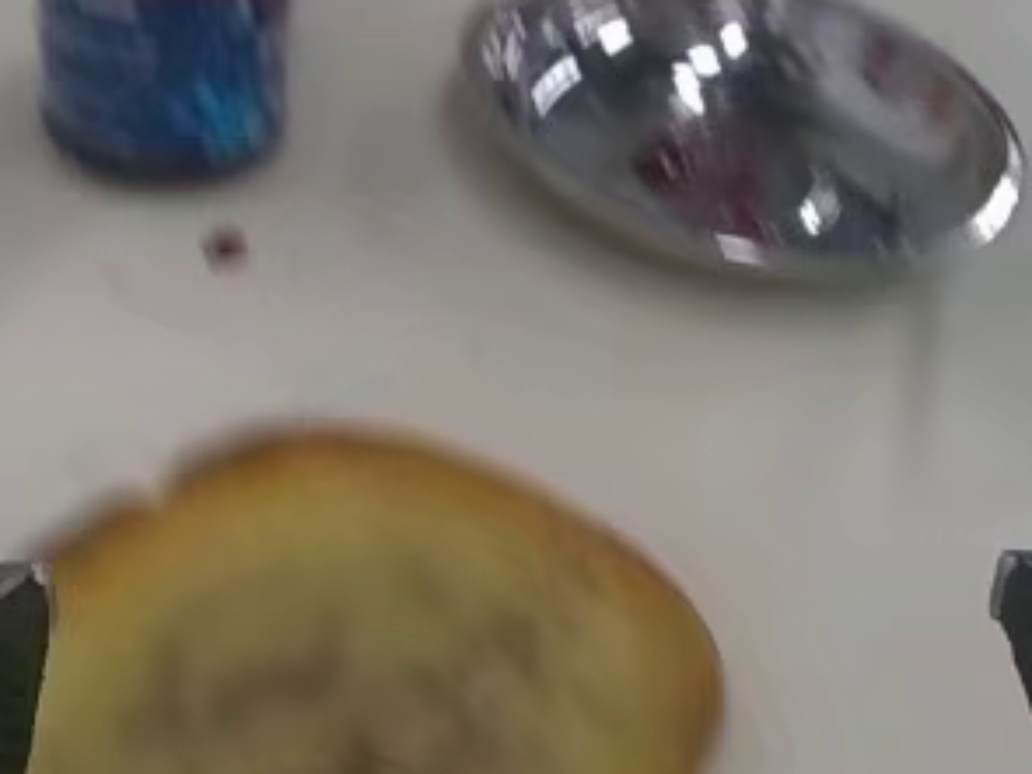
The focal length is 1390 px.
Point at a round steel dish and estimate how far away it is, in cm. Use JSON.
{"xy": [722, 113], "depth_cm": 37.6}
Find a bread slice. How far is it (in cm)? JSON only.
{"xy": [383, 716], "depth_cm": 20.1}
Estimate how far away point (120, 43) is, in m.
0.30
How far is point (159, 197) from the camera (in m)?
0.32
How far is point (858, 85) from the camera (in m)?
0.38
